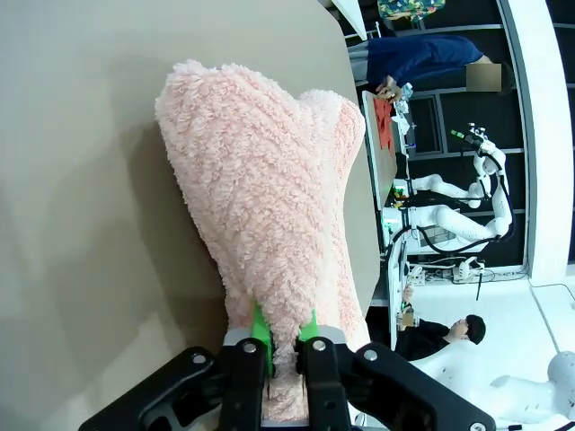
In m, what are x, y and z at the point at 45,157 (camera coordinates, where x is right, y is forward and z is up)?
(-0.095, 0.103, 0.025)

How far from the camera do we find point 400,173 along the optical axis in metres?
3.047

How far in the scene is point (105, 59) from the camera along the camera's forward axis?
12.8 centimetres

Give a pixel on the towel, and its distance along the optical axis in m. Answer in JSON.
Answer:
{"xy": [270, 206], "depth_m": 0.138}

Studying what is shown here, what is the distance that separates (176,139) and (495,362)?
3.687m

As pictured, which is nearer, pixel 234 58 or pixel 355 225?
pixel 234 58

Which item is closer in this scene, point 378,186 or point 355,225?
point 355,225

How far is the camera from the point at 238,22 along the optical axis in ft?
0.803

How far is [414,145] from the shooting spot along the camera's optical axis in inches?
157.51

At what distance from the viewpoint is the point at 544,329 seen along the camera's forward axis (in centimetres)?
274.7

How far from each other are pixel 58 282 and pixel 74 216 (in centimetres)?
2.8

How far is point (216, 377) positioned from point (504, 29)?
4783 millimetres

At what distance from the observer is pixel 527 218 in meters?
3.714

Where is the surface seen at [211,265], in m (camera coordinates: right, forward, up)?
(-0.046, 0.199, -0.028)

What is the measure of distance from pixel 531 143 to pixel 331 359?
4576 mm

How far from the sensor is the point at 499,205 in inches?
60.99

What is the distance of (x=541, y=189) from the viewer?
3283mm

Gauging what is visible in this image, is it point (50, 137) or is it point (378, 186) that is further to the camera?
point (378, 186)

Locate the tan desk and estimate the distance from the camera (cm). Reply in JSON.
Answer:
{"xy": [82, 180], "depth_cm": 12.0}
